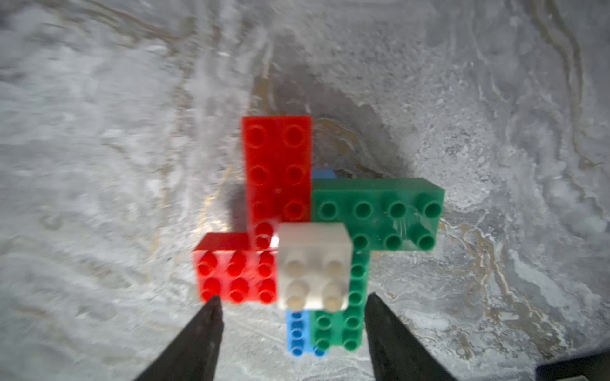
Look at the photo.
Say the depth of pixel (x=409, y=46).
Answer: It's roughly 12.0 centimetres from the lens.
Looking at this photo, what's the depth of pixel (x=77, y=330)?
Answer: It's 18.0 centimetres away.
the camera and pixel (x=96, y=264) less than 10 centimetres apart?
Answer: No.
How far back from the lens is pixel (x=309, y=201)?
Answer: Looks like 10.4 centimetres.
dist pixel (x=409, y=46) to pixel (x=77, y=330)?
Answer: Roughly 31.7 centimetres.
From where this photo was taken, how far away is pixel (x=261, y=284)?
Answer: Its depth is about 11.9 centimetres.
